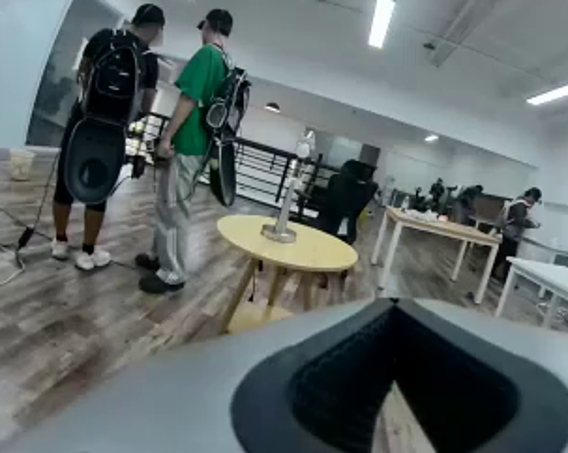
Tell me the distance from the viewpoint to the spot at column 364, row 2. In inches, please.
128.1

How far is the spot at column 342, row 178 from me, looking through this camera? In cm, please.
224.9

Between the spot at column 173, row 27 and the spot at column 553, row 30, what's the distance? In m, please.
6.526

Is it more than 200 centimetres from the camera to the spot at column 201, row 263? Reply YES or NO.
YES

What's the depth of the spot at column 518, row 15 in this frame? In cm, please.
189.0

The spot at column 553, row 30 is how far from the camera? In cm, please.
173.0

